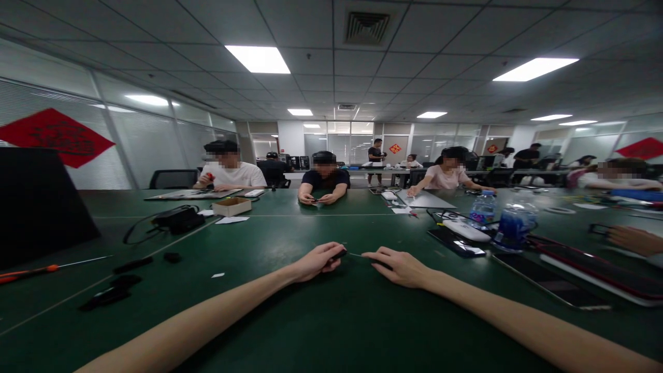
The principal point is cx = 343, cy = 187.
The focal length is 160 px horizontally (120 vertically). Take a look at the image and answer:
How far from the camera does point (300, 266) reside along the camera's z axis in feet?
1.068

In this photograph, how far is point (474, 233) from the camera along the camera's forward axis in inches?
20.86

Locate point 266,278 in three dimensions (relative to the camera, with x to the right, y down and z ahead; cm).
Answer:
(-14.2, 22.2, 29.6)

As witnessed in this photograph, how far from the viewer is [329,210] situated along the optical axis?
3.010 ft

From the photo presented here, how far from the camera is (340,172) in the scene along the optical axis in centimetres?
127.3

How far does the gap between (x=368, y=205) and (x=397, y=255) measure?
74.0 cm

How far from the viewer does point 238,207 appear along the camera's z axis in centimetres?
73.8

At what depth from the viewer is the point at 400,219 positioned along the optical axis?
42.40 inches

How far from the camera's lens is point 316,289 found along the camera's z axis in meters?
0.325

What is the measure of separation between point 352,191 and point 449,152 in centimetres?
98.8

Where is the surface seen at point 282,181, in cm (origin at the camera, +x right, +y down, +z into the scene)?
(-108.0, -13.5, 281.2)

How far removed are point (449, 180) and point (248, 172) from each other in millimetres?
1946

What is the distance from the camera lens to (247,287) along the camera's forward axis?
10.77 inches

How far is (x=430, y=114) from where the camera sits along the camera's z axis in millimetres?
4321

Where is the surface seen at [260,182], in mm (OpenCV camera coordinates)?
(-791, -57, 1528)
